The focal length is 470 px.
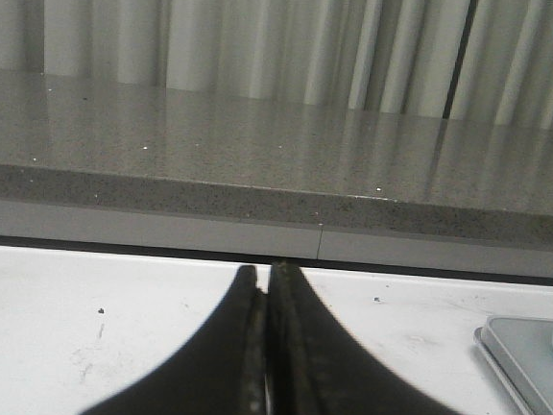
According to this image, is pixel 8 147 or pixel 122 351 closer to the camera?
pixel 122 351

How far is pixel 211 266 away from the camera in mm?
538

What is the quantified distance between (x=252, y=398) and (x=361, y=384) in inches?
0.62

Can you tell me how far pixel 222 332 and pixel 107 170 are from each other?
46.7cm

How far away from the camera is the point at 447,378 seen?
1.346ft

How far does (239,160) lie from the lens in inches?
23.90

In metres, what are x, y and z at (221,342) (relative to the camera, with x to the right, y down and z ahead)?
(-0.009, 0.023, 0.082)

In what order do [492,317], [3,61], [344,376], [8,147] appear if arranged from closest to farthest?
[344,376] → [492,317] → [8,147] → [3,61]

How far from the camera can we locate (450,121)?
3.687 ft

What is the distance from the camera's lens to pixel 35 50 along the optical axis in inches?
41.32

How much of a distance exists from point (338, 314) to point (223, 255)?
16.4 cm

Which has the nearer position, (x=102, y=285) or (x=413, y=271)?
(x=102, y=285)

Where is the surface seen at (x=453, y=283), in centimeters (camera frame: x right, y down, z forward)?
(21.2, 9.1, 57.2)

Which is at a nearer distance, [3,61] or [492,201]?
[492,201]

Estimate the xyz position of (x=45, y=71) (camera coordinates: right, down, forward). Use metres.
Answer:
(-0.508, -0.299, 1.030)

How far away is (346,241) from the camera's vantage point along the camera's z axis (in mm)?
564

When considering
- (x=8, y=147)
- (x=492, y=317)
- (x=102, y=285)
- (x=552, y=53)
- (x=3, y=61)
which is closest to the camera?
(x=492, y=317)

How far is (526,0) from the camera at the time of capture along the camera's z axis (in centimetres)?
107.1

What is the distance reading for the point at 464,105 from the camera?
1.150 metres

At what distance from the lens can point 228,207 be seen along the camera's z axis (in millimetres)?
527

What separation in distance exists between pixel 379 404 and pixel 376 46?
1144 millimetres

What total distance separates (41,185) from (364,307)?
36.8 cm

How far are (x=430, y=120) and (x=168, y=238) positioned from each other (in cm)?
77.7
